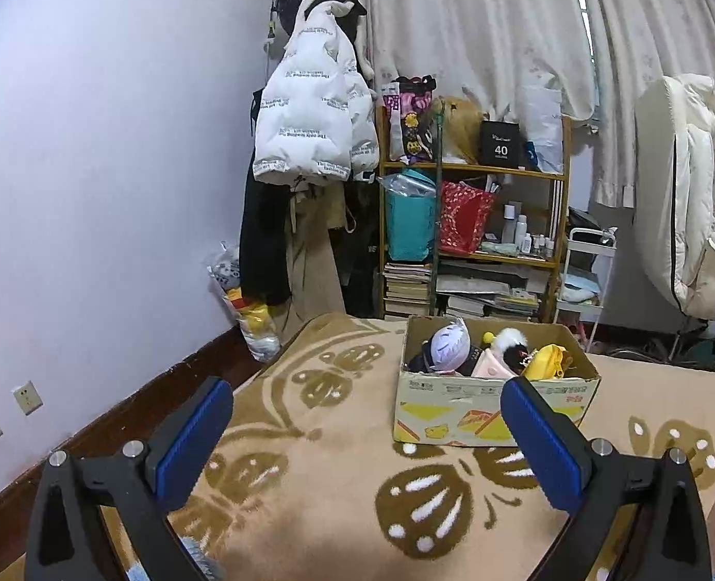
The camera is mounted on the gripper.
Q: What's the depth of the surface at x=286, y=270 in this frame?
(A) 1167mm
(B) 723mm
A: (A) 1167mm
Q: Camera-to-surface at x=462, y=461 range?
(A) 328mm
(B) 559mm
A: (A) 328mm
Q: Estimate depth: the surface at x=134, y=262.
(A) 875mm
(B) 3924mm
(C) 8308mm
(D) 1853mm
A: (A) 875mm
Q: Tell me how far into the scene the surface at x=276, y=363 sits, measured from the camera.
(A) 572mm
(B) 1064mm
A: (A) 572mm
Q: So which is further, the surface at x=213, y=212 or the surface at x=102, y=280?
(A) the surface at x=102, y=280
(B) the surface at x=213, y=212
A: (B) the surface at x=213, y=212
